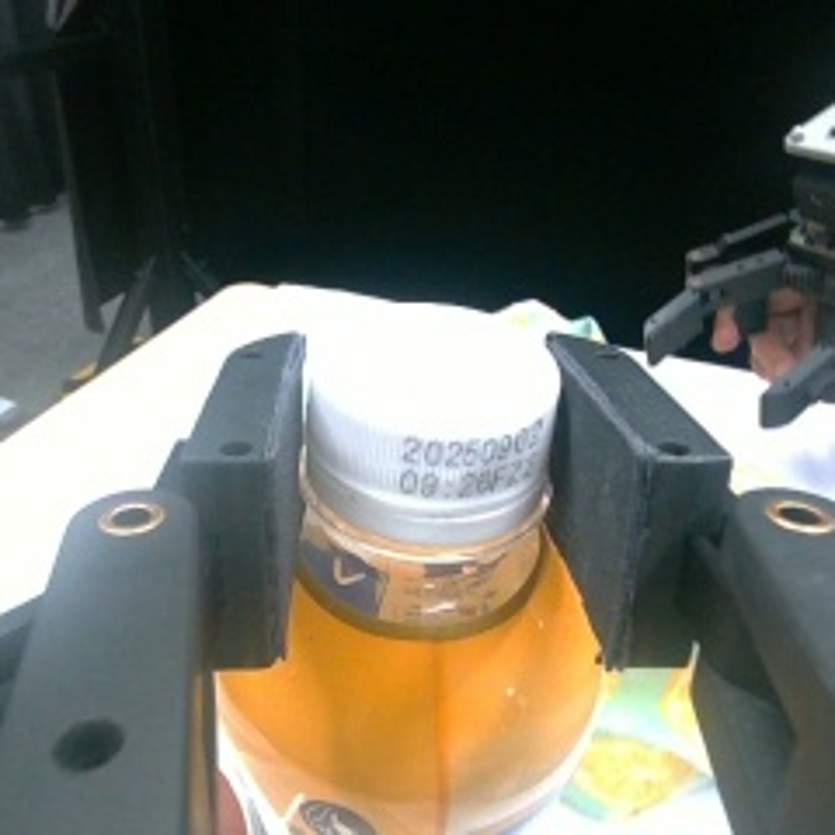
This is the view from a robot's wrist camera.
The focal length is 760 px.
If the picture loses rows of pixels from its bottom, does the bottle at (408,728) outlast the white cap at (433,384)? No
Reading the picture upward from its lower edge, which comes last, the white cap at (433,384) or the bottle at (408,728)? The white cap
